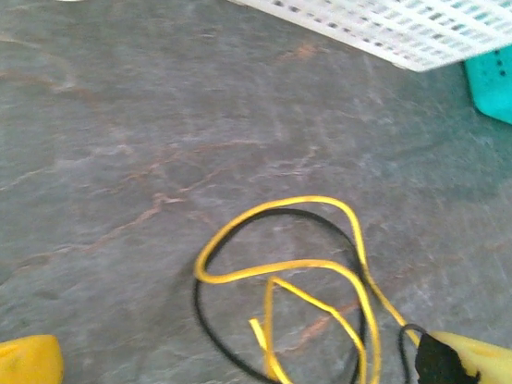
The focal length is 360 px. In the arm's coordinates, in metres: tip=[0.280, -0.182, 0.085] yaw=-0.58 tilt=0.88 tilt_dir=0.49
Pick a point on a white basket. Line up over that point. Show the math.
White basket: pixel (420, 31)
Where the gripper would land: (152, 342)
Gap right in the image ≈ 0.148 m
Gap up in the image ≈ 0.185 m
Image right, in the arm's axes = (cos(yaw), sin(yaw)) = (cos(-0.58), sin(-0.58)) = (0.836, -0.548)
Image up, in the arm's axes = (-sin(yaw), cos(yaw)) = (0.548, 0.836)
Move = gap right · image right + gap up · image up = 0.148 · (0.836, -0.548) + 0.185 · (0.548, 0.836) = (0.225, 0.074) m
Target = tip + move = (0.280, -0.182) + (0.225, 0.074) = (0.505, -0.108) m
Distance to move = √(0.225² + 0.074²) = 0.237 m
Lined up to begin with (within 0.02 m)? 0.237 ≥ 0.02, so no
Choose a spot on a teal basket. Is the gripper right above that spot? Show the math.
Teal basket: pixel (500, 73)
Where the gripper would land: (152, 342)
Gap right in the image ≈ 0.275 m
Gap up in the image ≈ 0.209 m
Image right, in the arm's axes = (cos(yaw), sin(yaw)) = (cos(-0.58), sin(-0.58)) = (0.836, -0.548)
Image up, in the arm's axes = (-sin(yaw), cos(yaw)) = (0.548, 0.836)
Move = gap right · image right + gap up · image up = 0.275 · (0.836, -0.548) + 0.209 · (0.548, 0.836) = (0.344, 0.024) m
Target = tip + move = (0.280, -0.182) + (0.344, 0.024) = (0.624, -0.158) m
Distance to move = √(0.344² + 0.024²) = 0.345 m
Lined up (within 0.02 m)? 0.345 ≥ 0.02, so no
